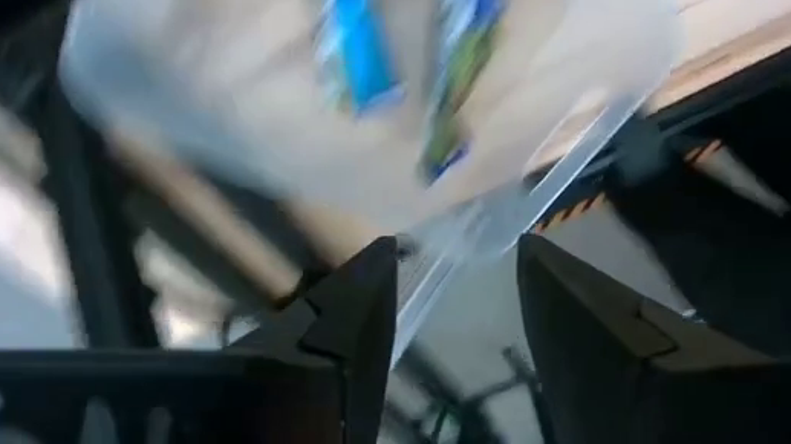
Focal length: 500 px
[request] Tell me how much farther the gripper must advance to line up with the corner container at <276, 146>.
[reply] 18.6 centimeters.
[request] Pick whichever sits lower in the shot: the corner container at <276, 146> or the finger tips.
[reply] The finger tips.
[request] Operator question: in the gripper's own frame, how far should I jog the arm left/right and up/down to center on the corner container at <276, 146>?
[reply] 9.4 centimeters left / 3.0 centimeters down.
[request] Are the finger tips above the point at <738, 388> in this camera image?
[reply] Yes.
